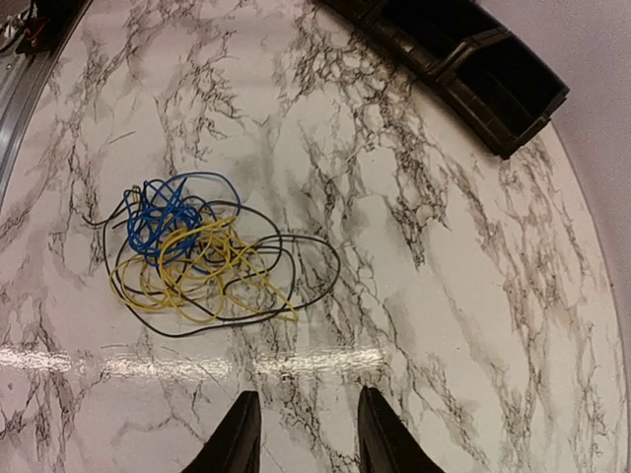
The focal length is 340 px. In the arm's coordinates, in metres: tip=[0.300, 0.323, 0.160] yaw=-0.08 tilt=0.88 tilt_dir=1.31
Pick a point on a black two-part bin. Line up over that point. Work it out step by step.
Black two-part bin: at (458, 49)
Going straight down, the gripper lands at: (266, 387)
Gap right in the image ≈ 0.192 m
Gap up in the image ≈ 0.323 m
Image right, in the arm's axes = (cos(yaw), sin(yaw)) = (cos(-0.08), sin(-0.08)) = (0.997, -0.080)
Image up, in the arm's axes = (-sin(yaw), cos(yaw)) = (0.080, 0.997)
Move = gap right × image right + gap up × image up = 0.192 × (0.997, -0.080) + 0.323 × (0.080, 0.997) = (0.217, 0.307) m
Target = tip + move = (0.300, 0.323) + (0.217, 0.307) = (0.517, 0.630) m
Length of the move = √(0.217² + 0.307²) = 0.376 m
Lined up to begin with (within 0.02 m)? 0.376 ≥ 0.02, so no
